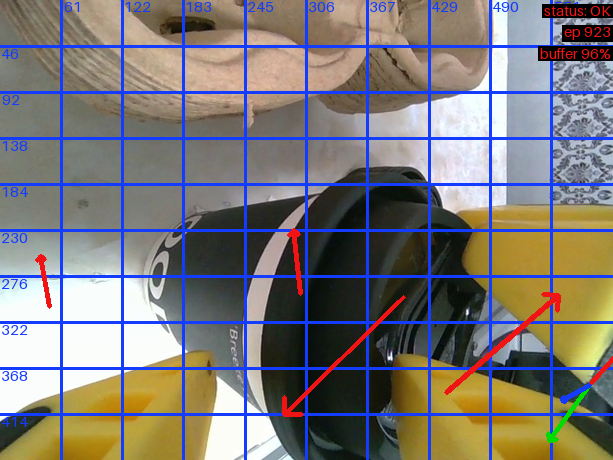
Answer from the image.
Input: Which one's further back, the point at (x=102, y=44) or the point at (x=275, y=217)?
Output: The point at (x=275, y=217).
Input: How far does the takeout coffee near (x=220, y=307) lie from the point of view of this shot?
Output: Approx. 0.107 m.
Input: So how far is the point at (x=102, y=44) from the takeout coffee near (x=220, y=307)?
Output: Approx. 0.069 m.
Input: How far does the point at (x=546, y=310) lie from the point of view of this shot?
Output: Approx. 0.090 m.
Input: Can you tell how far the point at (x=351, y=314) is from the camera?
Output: Approx. 0.082 m.
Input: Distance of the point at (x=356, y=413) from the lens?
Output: Approx. 0.082 m.
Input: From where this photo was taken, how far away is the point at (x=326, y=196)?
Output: Approx. 0.096 m.
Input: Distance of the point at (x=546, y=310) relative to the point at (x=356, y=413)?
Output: Approx. 0.052 m.
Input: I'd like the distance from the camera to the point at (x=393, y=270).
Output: Approx. 0.096 m.
